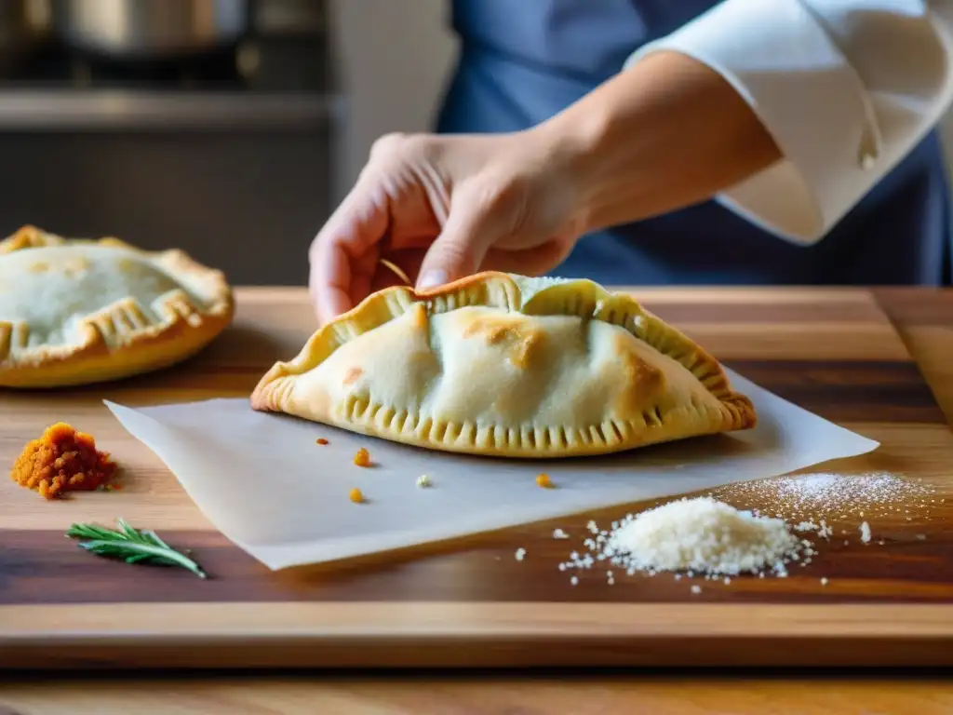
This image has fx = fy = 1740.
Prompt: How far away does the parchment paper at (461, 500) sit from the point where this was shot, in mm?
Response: About 560 mm.

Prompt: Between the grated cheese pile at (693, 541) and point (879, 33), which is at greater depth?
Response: Point (879, 33).

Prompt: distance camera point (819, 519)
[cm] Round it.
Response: About 55 cm.

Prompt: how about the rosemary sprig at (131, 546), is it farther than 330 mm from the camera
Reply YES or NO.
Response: YES.

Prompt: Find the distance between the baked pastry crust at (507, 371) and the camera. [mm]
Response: About 593 mm.

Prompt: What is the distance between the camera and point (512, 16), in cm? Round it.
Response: About 87 cm.

